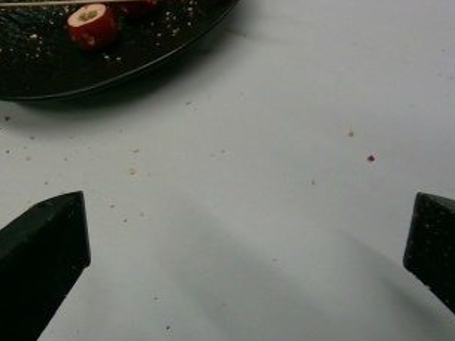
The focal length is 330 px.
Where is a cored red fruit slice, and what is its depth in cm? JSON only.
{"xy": [91, 24], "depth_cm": 19.6}
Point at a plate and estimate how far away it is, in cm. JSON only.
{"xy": [21, 63], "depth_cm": 21.2}
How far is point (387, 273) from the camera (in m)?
0.108
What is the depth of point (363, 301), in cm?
10.5
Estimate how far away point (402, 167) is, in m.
0.130
